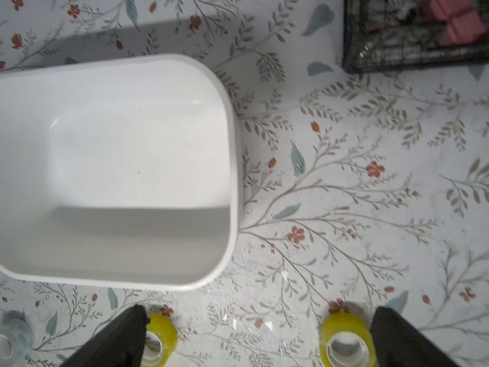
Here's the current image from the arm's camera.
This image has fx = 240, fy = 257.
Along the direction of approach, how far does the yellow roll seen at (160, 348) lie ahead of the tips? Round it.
10 cm
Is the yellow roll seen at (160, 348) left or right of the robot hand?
Left
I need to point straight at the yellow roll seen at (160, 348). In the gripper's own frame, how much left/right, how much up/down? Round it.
12 cm to the left / 18 cm down
